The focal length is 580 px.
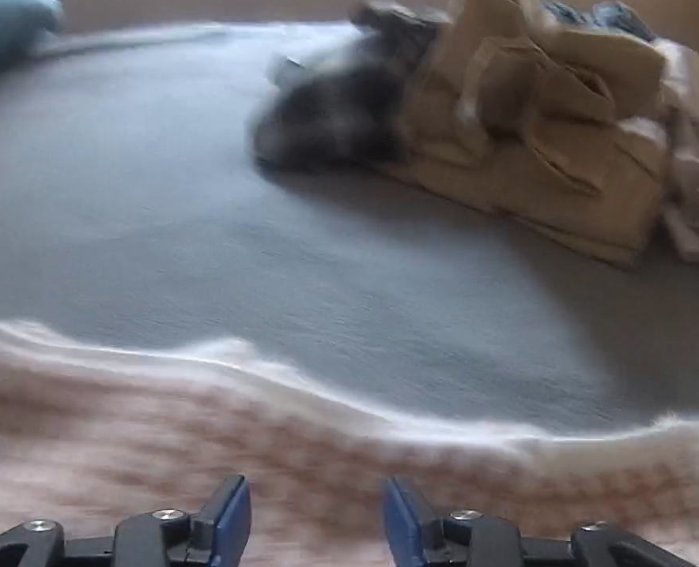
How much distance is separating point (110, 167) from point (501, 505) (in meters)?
0.408

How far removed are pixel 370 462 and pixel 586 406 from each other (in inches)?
5.20

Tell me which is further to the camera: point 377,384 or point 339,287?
point 339,287

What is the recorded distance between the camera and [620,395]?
0.270m

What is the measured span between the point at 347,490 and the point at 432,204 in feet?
0.879

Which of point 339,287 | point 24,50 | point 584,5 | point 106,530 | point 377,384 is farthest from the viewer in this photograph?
point 584,5

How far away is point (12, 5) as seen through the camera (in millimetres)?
753

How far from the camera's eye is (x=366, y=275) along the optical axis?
1.117ft

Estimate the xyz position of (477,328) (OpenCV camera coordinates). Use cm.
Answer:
(6.7, 2.3, 30.6)

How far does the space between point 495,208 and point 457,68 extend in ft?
0.355

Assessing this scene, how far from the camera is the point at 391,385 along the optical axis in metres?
0.271

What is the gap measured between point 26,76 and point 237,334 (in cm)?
67.7

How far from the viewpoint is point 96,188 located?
43.0 cm

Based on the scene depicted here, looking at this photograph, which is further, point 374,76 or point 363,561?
point 374,76

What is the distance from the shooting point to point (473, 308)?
1.048ft

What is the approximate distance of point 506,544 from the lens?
3.32 inches

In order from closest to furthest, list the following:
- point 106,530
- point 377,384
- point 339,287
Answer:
point 106,530 < point 377,384 < point 339,287

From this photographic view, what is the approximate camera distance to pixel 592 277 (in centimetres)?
34.9

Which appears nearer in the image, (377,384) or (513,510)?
(513,510)

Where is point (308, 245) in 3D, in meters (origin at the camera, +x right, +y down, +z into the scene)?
(-0.025, -0.024, 0.364)

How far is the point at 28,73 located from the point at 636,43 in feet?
2.574

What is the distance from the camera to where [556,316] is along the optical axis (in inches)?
12.46

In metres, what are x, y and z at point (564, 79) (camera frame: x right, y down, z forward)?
(0.139, -0.134, 0.353)
